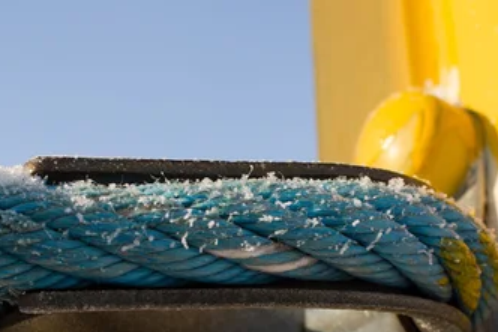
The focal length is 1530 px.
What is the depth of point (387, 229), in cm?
20.3
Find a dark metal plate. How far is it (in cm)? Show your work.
Position in the image: (192, 169)
Edges: (24, 166), (423, 184)
Apparent size = √((423 - 24)² + (184 - 166)²) = 399 px
Actual size ≈ 5.3 cm
Depth = focal length × actual size / apparent size = 1530 × 5.3 / 399 = 20.3 cm
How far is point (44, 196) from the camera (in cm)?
19.6
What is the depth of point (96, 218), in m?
0.19
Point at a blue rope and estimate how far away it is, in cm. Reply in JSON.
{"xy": [215, 238], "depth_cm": 19.6}
